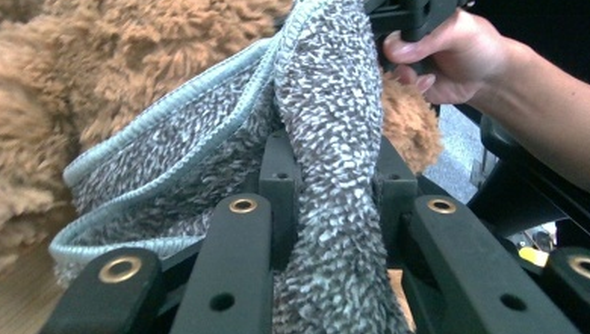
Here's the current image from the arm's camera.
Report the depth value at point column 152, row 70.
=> The camera is 0.130m from point column 152, row 70.
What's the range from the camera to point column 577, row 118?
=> Maybe 0.262m.
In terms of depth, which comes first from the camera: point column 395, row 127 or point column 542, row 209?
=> Point column 395, row 127, I think.
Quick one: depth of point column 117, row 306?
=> Its depth is about 0.053m.
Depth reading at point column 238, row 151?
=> It's 0.110m away.
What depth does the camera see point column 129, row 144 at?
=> Looks like 0.108m.
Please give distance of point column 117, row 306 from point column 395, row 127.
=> They're about 0.161m apart.
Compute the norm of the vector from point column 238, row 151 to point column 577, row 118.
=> I get 0.297m.
